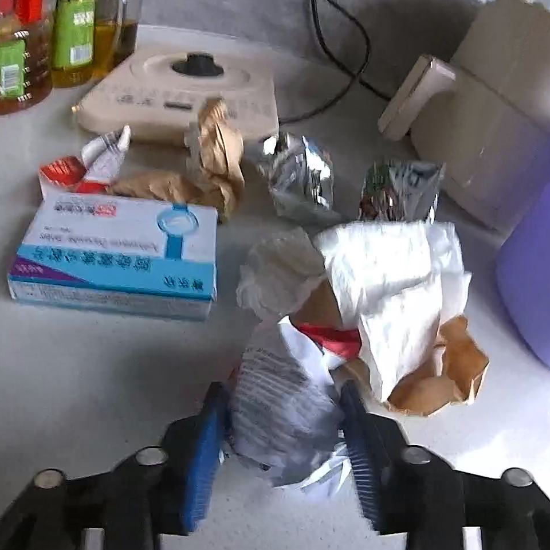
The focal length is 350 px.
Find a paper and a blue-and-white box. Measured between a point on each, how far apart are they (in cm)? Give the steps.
Paper: at (286, 415), depth ≈ 10.4 cm
Blue-and-white box: at (95, 251), depth ≈ 15.1 cm
Offset across the image ≈ 10.8 cm
Depth offset = 15.1 - 10.4 = 4.7 cm
Straight-line distance = √(offset across the image² + depth offset²) = √(10.8² + 4.7²) = 11.8 cm
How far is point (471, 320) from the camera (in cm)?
24.2
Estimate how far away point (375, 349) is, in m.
0.14
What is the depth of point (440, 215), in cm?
32.2
